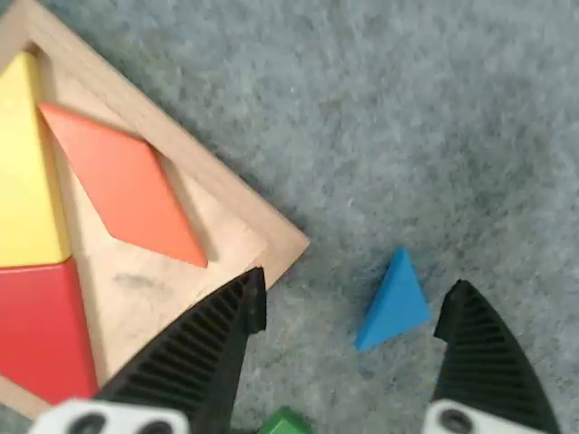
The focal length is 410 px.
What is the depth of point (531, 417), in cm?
7.7
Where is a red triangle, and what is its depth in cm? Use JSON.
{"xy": [41, 335], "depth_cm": 15.3}
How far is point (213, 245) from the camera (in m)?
0.16
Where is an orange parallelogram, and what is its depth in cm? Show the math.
Location: (128, 185)
Edge pixels: (92, 204), (159, 165)
Apparent span = √((159 - 92)² + (204 - 165)²) = 78 px
Physical span ≈ 2.7 cm
Depth = focal length × physical span / apparent span = 410 × 2.7 / 78 = 14.2 cm
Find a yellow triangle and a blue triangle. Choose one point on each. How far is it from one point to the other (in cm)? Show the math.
Yellow triangle: pixel (23, 173), depth ≈ 13.9 cm
Blue triangle: pixel (393, 303), depth ≈ 17.1 cm
Gap across the image ≈ 14.3 cm
Depth gap = 17.1 - 13.9 = 3.2 cm
Distance = √(gap across the image² + depth gap²) = √(14.3² + 3.2²) = 14.7 cm
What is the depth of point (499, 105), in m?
0.17
